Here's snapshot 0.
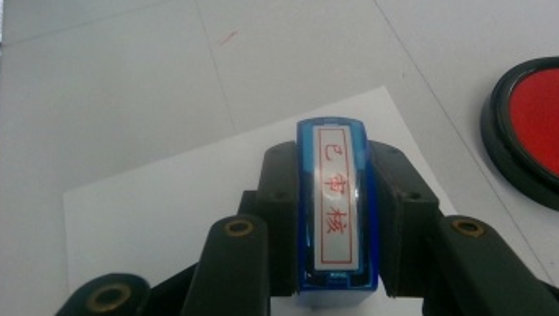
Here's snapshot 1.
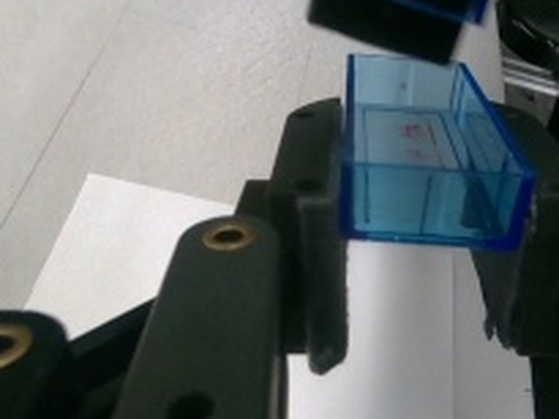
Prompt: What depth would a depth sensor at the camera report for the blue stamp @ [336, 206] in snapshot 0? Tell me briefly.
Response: That's 8.7cm.

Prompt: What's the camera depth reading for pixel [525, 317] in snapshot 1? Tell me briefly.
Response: Roughly 8.2cm from the viewpoint.

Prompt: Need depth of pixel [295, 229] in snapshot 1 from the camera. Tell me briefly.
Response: It's 8.2cm away.

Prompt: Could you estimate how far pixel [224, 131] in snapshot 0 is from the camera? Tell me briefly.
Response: Depth: 16.2cm.

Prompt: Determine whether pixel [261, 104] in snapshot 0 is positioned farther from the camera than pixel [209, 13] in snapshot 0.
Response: no

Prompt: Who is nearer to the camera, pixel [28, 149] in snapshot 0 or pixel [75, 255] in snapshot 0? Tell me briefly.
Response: Looks like pixel [75, 255] in snapshot 0.

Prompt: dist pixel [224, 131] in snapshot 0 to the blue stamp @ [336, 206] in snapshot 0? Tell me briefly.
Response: Roughly 8.8cm in a straight line.

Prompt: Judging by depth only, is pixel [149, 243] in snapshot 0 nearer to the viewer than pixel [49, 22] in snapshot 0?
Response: yes

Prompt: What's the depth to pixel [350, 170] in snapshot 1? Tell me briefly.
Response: Maybe 8.3cm.

